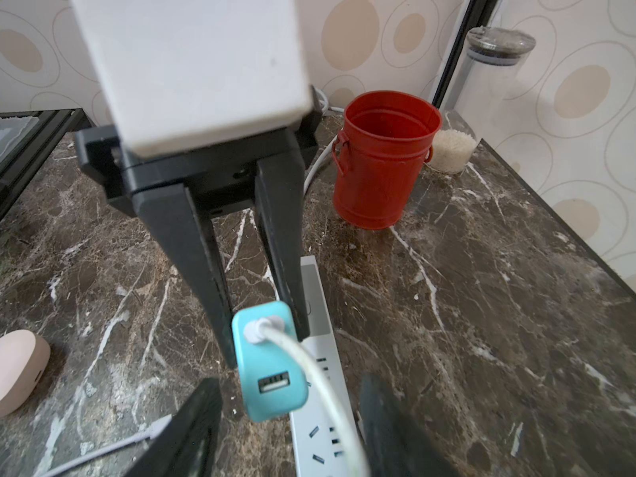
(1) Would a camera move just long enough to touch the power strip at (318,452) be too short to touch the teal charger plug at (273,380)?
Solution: no
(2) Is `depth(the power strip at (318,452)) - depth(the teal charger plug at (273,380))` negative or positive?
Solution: positive
